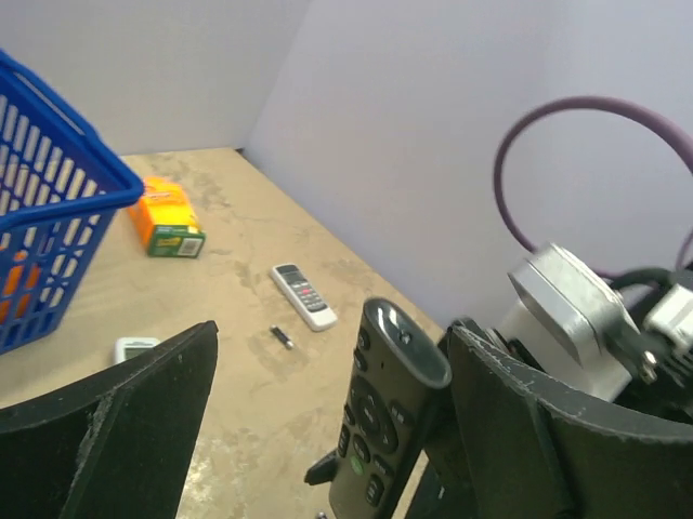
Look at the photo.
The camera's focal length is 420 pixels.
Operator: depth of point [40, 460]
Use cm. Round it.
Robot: 6 centimeters
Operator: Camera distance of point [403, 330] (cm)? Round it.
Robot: 13 centimeters
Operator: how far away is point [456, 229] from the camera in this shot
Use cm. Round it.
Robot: 84 centimeters
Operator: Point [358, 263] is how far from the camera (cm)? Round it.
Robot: 88 centimeters
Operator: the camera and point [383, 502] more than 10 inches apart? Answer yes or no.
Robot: no
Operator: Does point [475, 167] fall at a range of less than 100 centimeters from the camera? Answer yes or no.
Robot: yes
